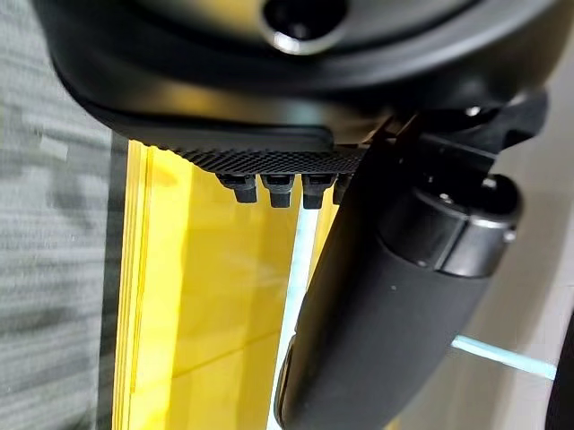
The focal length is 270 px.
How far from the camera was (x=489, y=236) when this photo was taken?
63 mm

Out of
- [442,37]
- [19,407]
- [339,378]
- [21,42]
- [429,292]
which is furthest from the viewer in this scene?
[19,407]

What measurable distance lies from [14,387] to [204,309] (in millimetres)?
362

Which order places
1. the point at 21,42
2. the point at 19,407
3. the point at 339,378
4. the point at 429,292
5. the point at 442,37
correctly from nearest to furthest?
the point at 442,37
the point at 429,292
the point at 339,378
the point at 21,42
the point at 19,407

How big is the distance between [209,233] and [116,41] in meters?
0.565

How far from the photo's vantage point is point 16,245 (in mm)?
465

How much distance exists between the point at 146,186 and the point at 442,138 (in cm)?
53.9

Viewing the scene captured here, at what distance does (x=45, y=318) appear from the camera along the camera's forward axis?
1.681 ft

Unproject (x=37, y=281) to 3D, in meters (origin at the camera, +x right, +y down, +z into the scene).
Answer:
(-0.490, 0.105, 0.496)

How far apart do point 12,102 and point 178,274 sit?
1.297ft

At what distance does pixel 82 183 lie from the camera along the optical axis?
1.716 feet

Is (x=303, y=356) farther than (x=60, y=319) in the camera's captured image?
No

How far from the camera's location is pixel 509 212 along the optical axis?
0.065m

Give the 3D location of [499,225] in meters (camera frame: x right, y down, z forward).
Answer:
(0.046, 0.000, 0.063)

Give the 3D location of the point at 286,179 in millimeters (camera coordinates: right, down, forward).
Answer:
(-8, -27, 159)

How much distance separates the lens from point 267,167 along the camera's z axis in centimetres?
10.3

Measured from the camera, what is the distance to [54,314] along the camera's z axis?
523mm

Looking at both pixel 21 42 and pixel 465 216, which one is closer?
pixel 465 216

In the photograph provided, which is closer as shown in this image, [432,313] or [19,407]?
[432,313]

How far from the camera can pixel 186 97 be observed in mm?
56

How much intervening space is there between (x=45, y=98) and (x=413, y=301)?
65.7 centimetres

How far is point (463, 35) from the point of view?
44mm

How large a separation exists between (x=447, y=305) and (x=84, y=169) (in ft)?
2.146
